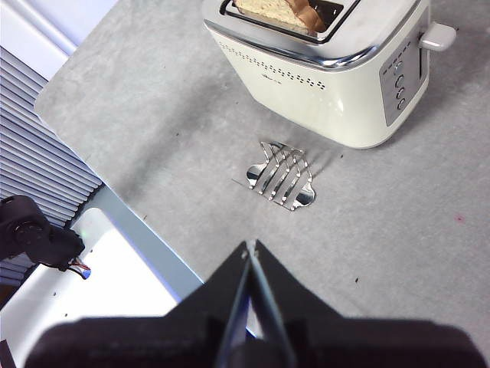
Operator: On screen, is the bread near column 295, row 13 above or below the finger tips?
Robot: Above.
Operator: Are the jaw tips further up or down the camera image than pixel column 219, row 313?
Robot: Up.
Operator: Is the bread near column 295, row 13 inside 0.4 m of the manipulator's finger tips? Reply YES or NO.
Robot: YES.
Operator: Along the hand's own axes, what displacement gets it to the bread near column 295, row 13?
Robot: Right by 0.042 m / up by 0.103 m / forward by 0.267 m.
